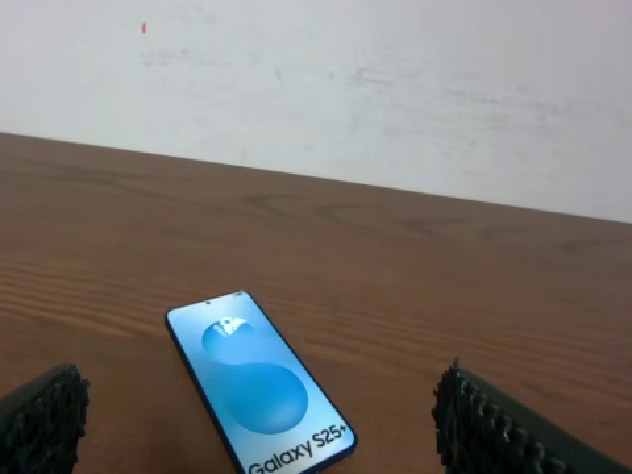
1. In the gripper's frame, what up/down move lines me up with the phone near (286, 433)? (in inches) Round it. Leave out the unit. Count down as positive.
6
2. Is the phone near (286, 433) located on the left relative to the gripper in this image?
No.
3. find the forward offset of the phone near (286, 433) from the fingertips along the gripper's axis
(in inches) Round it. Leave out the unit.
4
